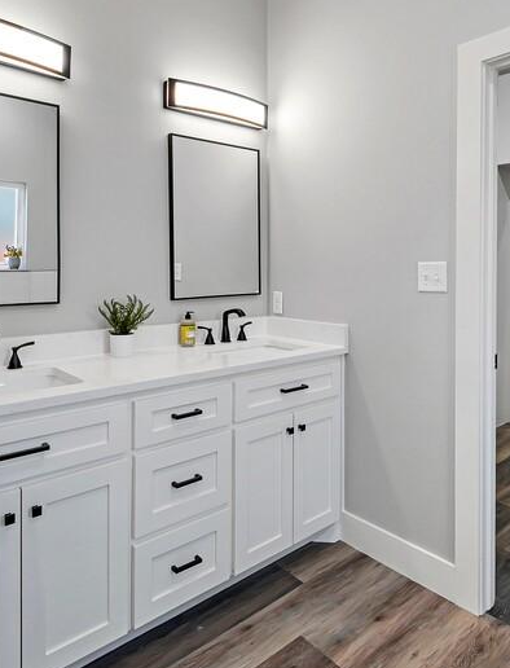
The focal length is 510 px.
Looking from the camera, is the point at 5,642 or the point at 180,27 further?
the point at 180,27

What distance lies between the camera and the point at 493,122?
6.12ft

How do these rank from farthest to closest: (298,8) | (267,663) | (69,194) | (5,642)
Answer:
(298,8), (69,194), (267,663), (5,642)

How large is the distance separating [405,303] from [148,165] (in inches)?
50.1

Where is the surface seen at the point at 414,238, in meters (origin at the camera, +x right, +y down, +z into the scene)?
(0.65, -0.39, 2.10)

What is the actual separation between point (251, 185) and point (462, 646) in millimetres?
2156

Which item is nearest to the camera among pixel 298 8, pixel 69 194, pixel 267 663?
pixel 267 663

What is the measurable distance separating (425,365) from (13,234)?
1672 millimetres

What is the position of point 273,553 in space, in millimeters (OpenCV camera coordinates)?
(75, 886, 2098)

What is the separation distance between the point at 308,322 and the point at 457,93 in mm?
1167

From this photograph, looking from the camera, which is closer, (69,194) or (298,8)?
(69,194)

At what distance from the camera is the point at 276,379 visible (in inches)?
80.7

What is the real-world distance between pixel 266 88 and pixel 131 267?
1281 mm

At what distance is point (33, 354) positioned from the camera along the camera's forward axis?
1.95 m

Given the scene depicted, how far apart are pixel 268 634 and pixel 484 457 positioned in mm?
1014

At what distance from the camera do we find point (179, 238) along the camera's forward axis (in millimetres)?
2375

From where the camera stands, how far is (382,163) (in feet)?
7.17

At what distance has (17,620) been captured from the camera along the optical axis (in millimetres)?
1420

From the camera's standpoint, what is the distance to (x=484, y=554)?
1941mm

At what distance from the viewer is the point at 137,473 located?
166cm

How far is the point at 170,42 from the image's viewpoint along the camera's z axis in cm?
231

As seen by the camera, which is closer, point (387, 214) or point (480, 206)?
point (480, 206)

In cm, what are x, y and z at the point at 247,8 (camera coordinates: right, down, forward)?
(-4, -167, 261)
